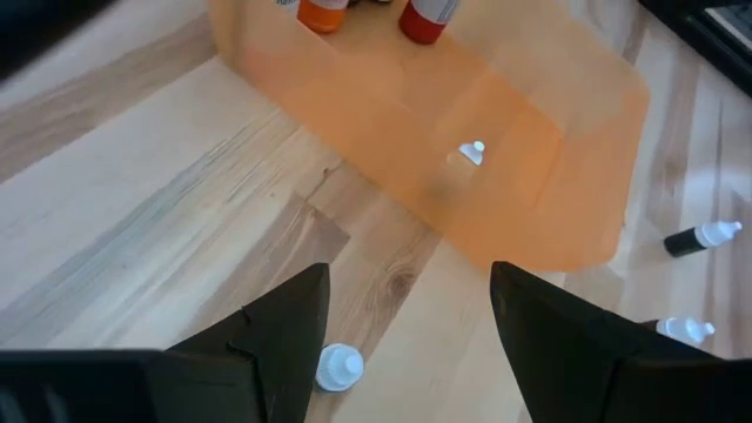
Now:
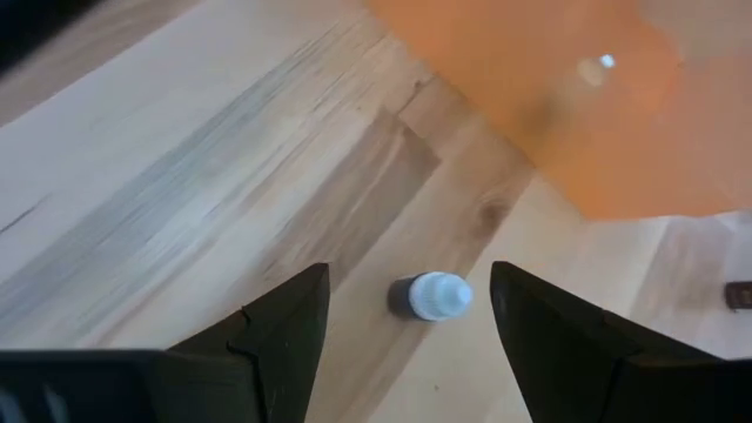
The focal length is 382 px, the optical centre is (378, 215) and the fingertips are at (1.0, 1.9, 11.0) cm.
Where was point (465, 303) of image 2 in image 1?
[356, 373]
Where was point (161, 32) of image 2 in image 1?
[81, 140]
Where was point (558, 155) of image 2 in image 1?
[455, 225]
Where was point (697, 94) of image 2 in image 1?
[574, 163]
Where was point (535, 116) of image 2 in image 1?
[431, 193]
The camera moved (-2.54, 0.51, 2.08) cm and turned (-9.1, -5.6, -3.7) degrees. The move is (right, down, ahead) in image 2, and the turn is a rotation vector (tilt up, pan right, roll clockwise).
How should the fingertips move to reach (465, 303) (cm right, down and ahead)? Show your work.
In image 1: (356, 373)
Lens distortion: small
With the camera's turn undone = (356, 373) rotated by (9.1, 5.6, 3.7) degrees = (386, 305)
Shift in x = 386 - 465 = -79 px
Pixels from centre = 386 - 378 = 8 px
Depth = (focal length * move right - pixels from centre * move ahead) / shift = (382 * (-2.54) - 8 * 2.08) / (-79) = (-970.28 - 16.64) / (-79) = -986.92 / (-79) = 12.5 cm
Right of the camera = (x - centre x) * depth / focal length = (465 - 378) * 12.5 / 382 = 2.8 cm
Down from the camera = (y - centre y) * depth / focal length = (303 - 215) * 12.5 / 382 = 2.9 cm
Offset = (right, down, depth) - fingertips = (2.8, 2.9, 12.5) - (1.0, 1.9, 11.0) = (1.8, 1.0, 1.5) cm
Is that point where the fingertips would close? maybe
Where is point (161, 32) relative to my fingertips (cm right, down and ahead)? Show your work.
In image 1: (81, 140)
Lens distortion: small
With the camera's turn undone = (81, 140) rotated by (9.1, 5.6, 3.7) degrees = (132, 64)
Shift in y = 64 - 32 = 32 px
Pixels from centre = 64 - 215 = -151 px
Depth = (focal length * move down - pixels from centre * move ahead) / shift = (382 * 0.51 - (-151) * 2.08) / 32 = (194.82 - (-314.08)) / 32 = 508.9 / 32 = 15.9 cm
Right of the camera ≈ -9.2 cm
Down from the camera ≈ -7.7 cm
Offset = (right, down, depth) - fingertips = (-9.2, -7.7, 15.9) - (1.0, 1.9, 11.0) = (-10.2, -9.6, 4.9) cm
Is that point where the fingertips would close? no
